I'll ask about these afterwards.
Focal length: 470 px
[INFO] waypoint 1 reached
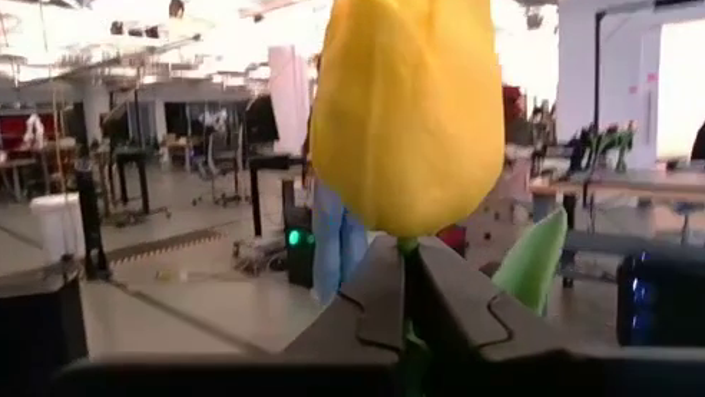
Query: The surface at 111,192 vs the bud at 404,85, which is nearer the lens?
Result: bud at 404,85
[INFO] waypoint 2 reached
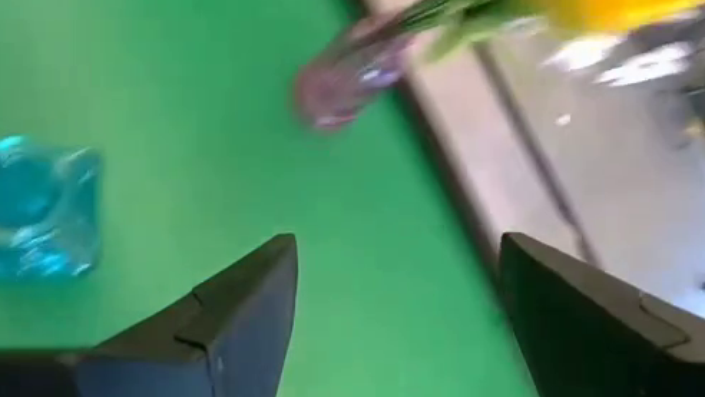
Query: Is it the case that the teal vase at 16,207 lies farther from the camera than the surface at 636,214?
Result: No
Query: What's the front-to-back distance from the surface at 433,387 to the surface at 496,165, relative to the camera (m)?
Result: 1.5
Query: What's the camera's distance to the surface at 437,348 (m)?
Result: 0.4
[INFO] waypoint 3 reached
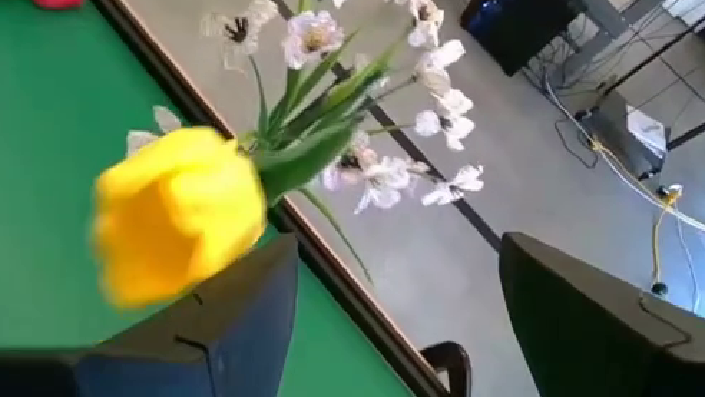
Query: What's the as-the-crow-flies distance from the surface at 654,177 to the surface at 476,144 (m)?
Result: 1.7
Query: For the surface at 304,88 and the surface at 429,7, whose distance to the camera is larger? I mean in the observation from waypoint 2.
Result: surface at 304,88
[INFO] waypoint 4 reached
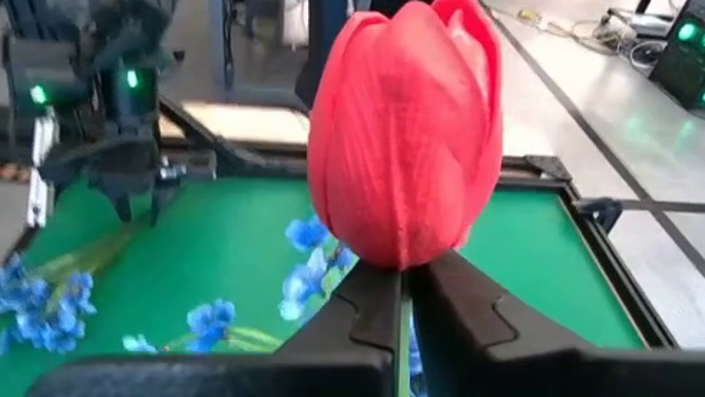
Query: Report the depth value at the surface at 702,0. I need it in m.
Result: 3.3
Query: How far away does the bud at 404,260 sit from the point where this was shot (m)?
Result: 0.1
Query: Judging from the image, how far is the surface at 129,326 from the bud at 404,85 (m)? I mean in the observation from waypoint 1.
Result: 3.6
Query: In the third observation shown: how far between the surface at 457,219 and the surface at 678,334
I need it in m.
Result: 2.1
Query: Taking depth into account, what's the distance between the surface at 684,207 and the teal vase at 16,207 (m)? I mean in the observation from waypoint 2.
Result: 3.1
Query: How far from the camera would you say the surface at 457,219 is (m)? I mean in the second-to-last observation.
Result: 2.1
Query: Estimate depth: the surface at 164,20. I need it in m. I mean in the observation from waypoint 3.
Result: 1.7
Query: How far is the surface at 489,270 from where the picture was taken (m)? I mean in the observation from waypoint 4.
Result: 0.6
